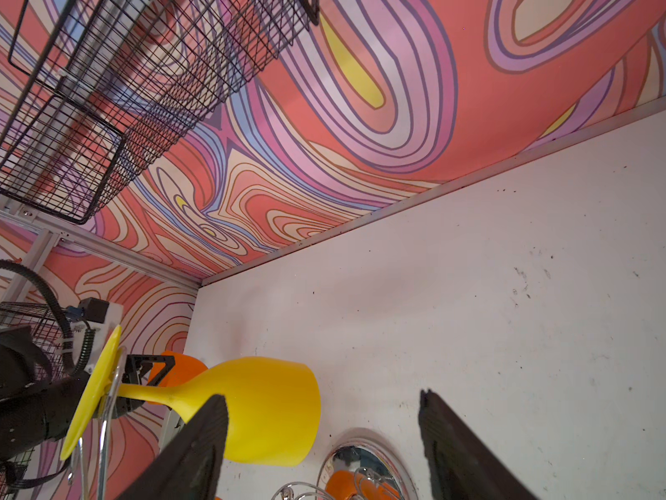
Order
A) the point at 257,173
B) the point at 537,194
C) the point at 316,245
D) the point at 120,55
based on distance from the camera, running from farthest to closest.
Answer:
1. the point at 316,245
2. the point at 257,173
3. the point at 537,194
4. the point at 120,55

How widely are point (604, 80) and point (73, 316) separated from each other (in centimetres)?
74.1

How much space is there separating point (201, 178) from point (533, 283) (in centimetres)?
56.6

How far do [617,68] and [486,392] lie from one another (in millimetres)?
403

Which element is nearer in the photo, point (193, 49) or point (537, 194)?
point (193, 49)

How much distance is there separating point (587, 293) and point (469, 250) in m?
0.14

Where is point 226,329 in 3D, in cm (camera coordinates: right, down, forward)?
(-27.5, 19.0, 69.9)

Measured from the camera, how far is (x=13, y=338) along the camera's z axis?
0.902 ft

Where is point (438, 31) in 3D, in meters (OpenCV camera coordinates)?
(0.122, -0.239, 0.334)

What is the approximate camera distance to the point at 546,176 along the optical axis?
16.25 inches

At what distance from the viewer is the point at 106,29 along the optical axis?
289 mm

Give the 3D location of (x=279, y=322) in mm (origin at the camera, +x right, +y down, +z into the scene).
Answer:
(-118, 146, 600)

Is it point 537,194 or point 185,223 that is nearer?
point 537,194

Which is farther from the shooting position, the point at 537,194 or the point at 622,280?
the point at 537,194

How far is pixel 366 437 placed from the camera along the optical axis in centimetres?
40.6

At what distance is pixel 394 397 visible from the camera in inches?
16.00

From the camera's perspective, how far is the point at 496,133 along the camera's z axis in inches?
17.32

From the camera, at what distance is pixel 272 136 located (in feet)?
1.49

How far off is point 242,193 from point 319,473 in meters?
0.48

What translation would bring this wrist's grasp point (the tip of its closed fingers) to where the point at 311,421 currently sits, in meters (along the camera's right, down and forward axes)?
(-0.013, 0.085, 0.143)

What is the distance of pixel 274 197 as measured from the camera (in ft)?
1.89

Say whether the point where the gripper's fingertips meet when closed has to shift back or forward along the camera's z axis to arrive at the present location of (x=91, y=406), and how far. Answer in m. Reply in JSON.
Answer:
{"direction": "forward", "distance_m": 0.067}

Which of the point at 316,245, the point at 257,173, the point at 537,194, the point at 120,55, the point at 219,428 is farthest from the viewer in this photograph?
the point at 316,245

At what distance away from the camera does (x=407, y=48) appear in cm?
34.9

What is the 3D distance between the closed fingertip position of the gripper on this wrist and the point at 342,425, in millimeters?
395

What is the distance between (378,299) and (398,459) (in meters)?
0.21

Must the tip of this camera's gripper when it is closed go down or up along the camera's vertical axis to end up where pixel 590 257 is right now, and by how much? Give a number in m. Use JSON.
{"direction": "up", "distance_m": 0.042}
